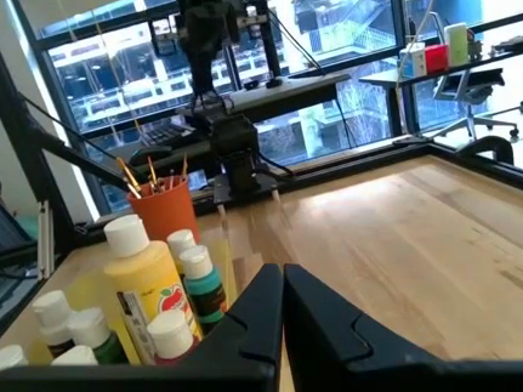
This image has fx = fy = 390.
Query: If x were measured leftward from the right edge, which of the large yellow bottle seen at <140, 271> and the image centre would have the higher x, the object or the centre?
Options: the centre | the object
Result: the object
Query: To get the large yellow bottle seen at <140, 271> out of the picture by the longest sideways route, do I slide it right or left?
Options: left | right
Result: right
